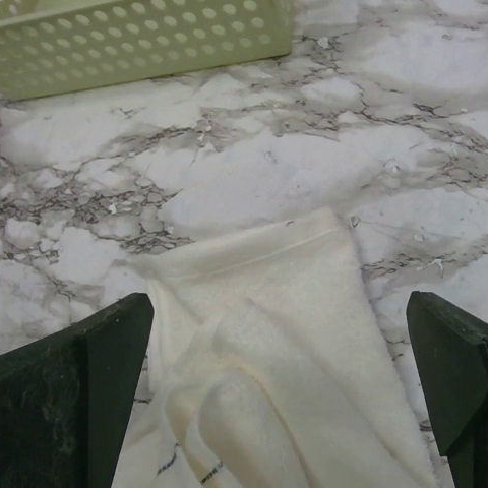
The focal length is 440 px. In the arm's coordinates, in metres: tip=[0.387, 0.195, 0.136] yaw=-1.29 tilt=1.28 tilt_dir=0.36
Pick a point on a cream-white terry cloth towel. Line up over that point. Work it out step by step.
Cream-white terry cloth towel: pixel (280, 412)
Going straight down, the gripper lands at: (339, 354)
Error right in the image ≈ -0.035 m
Error up in the image ≈ -0.031 m
Image right, in the arm's axes = (cos(yaw), sin(yaw)) = (cos(-1.29), sin(-1.29)) = (0.277, -0.961)
Image up, in the arm's axes = (-sin(yaw), cos(yaw)) = (0.961, 0.277)
Move = error right * image right + error up * image up = -0.035 * (0.277, -0.961) + (-0.031) * (0.961, 0.277) = (-0.039, 0.025) m
Target = tip + move = (0.387, 0.195) + (-0.039, 0.025) = (0.348, 0.220) m
Length of the move = sqrt((-0.039)^2 + 0.025^2) = 0.046 m
Already lined up (within 0.02 m)? 0.046 >= 0.02, so no
